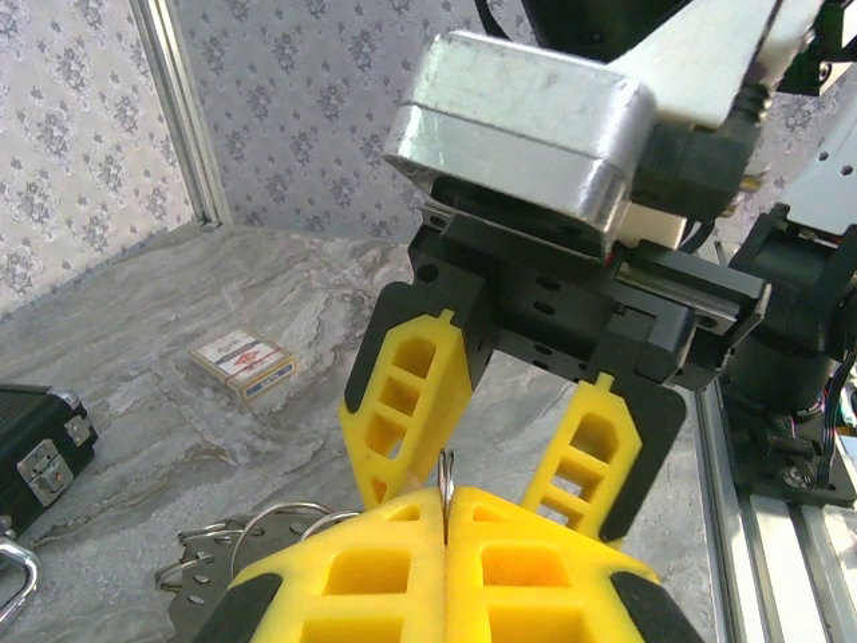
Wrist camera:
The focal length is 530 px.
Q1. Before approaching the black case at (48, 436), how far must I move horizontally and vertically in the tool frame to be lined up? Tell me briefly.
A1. Go 10.4 inches to the left and 5.9 inches down.

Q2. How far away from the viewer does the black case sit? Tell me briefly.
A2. The black case sits about 13.8 inches away.

